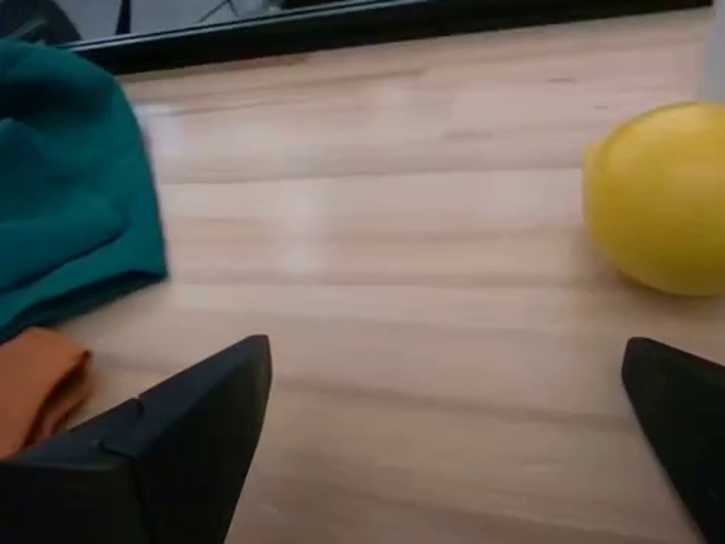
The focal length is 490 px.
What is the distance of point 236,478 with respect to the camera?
0.294 feet

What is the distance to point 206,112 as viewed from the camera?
0.24 metres

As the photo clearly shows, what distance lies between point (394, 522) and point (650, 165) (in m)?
0.09

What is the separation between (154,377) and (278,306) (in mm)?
37

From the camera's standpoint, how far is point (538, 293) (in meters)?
0.12

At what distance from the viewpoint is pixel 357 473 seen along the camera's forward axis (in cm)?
10.2

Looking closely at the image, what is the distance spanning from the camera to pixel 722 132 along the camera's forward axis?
3.51 inches

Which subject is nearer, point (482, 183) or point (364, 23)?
point (482, 183)

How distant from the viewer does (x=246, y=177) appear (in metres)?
0.19

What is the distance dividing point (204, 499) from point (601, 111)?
17.0cm

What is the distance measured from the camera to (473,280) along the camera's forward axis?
13.0 centimetres

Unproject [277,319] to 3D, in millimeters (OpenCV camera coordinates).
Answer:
(-23, 13, 137)

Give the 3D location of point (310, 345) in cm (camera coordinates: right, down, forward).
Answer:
(-1.3, 1.9, 12.8)

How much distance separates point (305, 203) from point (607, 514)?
0.419 ft

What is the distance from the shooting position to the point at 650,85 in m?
0.17

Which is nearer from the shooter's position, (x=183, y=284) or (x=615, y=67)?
(x=183, y=284)

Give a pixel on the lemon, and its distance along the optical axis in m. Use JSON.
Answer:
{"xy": [701, 197], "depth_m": 0.089}

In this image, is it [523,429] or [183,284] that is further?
[183,284]
